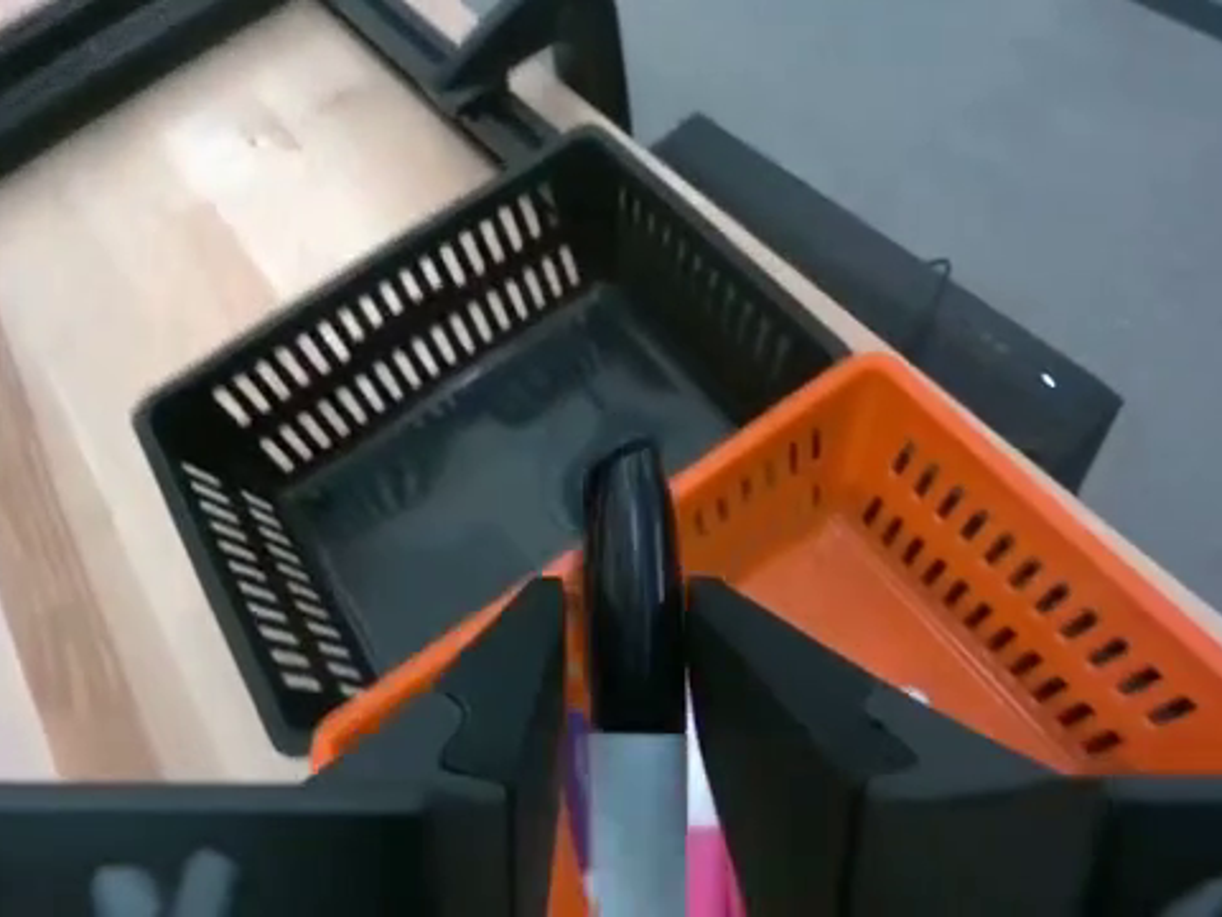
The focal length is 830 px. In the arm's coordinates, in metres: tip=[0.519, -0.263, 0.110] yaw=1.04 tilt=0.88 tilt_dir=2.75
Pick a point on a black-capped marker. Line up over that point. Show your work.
Black-capped marker: pixel (625, 599)
Going straight down, the gripper lands at: (624, 602)
Offset right in the image ≈ 0.001 m
Offset up in the image ≈ -0.004 m
Image right, in the arm's axes = (cos(yaw), sin(yaw)) = (cos(1.04), sin(1.04)) = (0.506, 0.862)
Image up, in the arm's axes = (-sin(yaw), cos(yaw)) = (-0.862, 0.506)
Move = offset right · image right + offset up · image up = 0.001 · (0.506, 0.862) + (-0.004) · (-0.862, 0.506) = (0.004, -0.001) m
Goal = tip + move = (0.519, -0.263) + (0.004, -0.001) = (0.523, -0.264) m
Length of the move = √(0.004² + (-0.001)²) = 0.004 m
Lined up already (within 0.02 m)? 0.004 < 0.02, so yes
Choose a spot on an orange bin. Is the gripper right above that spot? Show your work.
Orange bin: pixel (950, 587)
Going straight down, the gripper lands at: (624, 602)
Offset right in the image ≈ 0.072 m
Offset up in the image ≈ 0.033 m
Image right, in the arm's axes = (cos(yaw), sin(yaw)) = (cos(1.04), sin(1.04)) = (0.506, 0.862)
Image up, in the arm's axes = (-sin(yaw), cos(yaw)) = (-0.862, 0.506)
Move = offset right · image right + offset up · image up = 0.072 · (0.506, 0.862) + 0.033 · (-0.862, 0.506) = (0.008, 0.079) m
Goal = tip + move = (0.519, -0.263) + (0.008, 0.079) = (0.527, -0.184) m
Length of the move = √(0.008² + 0.079²) = 0.079 m
Lined up (within 0.02 m)? 0.079 ≥ 0.02, so no
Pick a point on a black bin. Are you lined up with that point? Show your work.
Black bin: pixel (388, 436)
Going straight down, the gripper lands at: (624, 602)
Offset right in the image ≈ -0.081 m
Offset up in the image ≈ 0.099 m
Image right, in the arm's axes = (cos(yaw), sin(yaw)) = (cos(1.04), sin(1.04)) = (0.506, 0.862)
Image up, in the arm's axes = (-sin(yaw), cos(yaw)) = (-0.862, 0.506)
Move = offset right · image right + offset up · image up = -0.081 · (0.506, 0.862) + 0.099 · (-0.862, 0.506) = (-0.126, -0.020) m
Goal = tip + move = (0.519, -0.263) + (-0.126, -0.020) = (0.393, -0.283) m
Length of the move = √((-0.126)² + (-0.020)²) = 0.128 m
Lined up (within 0.02 m)? 0.128 ≥ 0.02, so no
